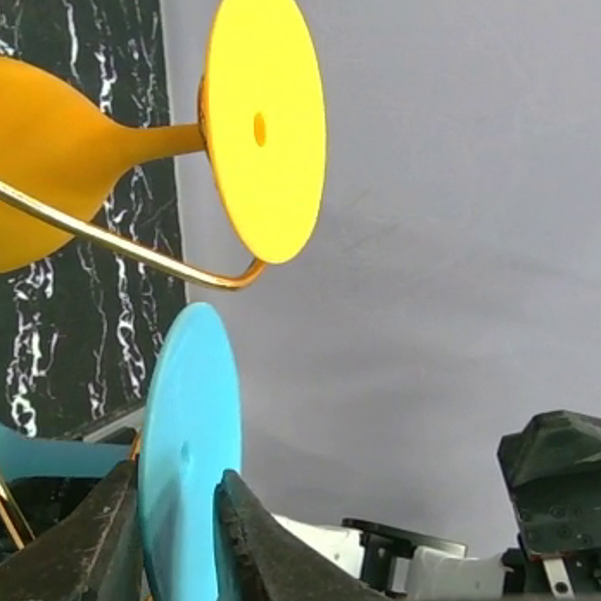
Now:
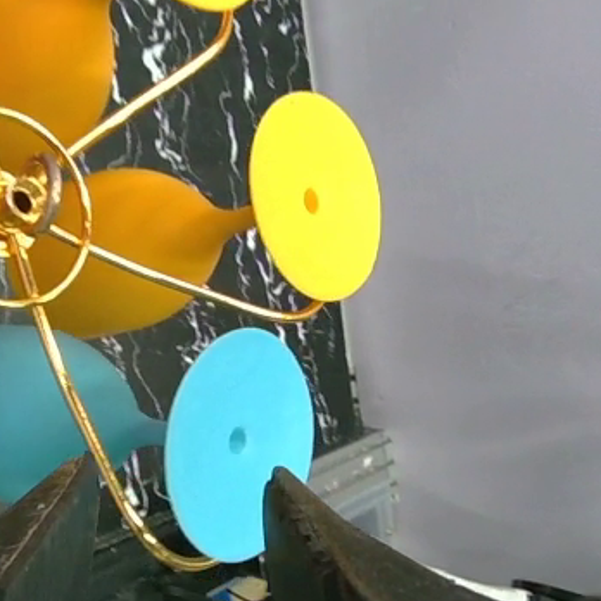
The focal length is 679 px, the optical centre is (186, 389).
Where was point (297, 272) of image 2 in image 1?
[247, 224]
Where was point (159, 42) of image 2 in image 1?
out of view
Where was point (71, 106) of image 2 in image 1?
out of view
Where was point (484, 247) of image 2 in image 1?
[329, 187]
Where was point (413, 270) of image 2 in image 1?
hidden
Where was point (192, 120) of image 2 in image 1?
[26, 5]
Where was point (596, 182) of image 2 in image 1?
[442, 130]
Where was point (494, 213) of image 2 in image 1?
[342, 152]
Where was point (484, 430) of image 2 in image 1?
[317, 372]
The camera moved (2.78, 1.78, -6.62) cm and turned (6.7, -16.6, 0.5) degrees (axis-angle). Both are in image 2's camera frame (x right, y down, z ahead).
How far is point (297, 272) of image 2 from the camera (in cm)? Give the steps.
Match in image 1: (247, 224)
Lens distortion: small
Corrected for the turn = (247, 224) rotated by (-6.7, 16.6, -0.5) degrees = (452, 297)
Disparity in x = 452 - 297 = 155 px
Pixels from centre = 452 - 186 = 266 px
Depth = (focal length * move right - pixels from centre * move ahead) / disparity = (679 * 2.78 - 266 * (-6.62)) / 155 = (1887.62 - (-1760.92)) / 155 = 3648.54 / 155 = 23.5 cm
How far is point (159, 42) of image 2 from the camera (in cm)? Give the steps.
Match in image 1: out of view, so can't triangulate
Depth by eye ≈ 62.6 cm
